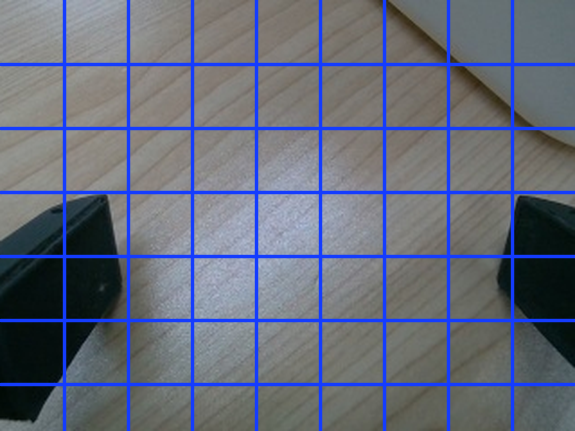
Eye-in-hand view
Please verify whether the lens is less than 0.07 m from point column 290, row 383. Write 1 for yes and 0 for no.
0
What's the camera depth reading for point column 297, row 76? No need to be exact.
0.12 m
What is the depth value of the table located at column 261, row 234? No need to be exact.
0.10 m
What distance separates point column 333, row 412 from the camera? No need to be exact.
0.09 m
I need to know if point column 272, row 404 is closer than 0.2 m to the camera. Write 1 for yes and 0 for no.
1
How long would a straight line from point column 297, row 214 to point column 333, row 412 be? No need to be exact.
0.05 m
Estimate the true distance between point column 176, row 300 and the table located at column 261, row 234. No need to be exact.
0.03 m
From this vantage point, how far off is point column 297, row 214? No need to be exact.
0.11 m
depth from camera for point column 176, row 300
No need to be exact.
0.10 m
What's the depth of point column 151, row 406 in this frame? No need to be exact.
0.09 m
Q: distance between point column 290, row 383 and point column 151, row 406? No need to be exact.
0.03 m
